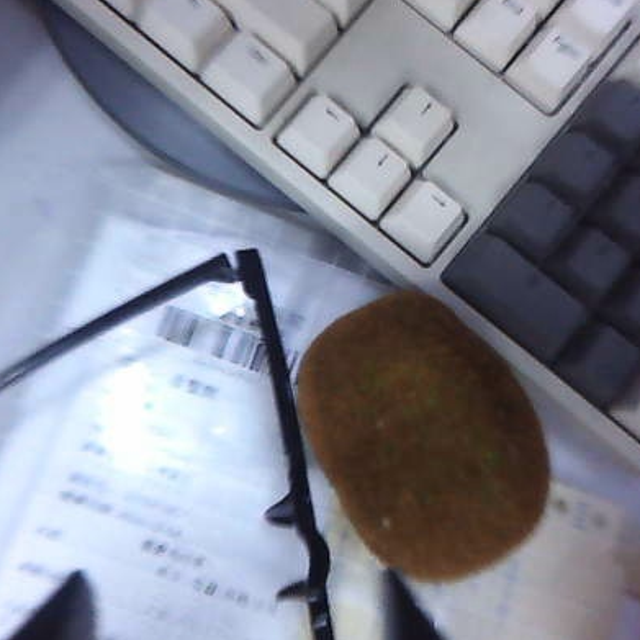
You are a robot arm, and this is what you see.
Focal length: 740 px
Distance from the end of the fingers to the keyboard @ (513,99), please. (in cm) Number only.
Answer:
16.5
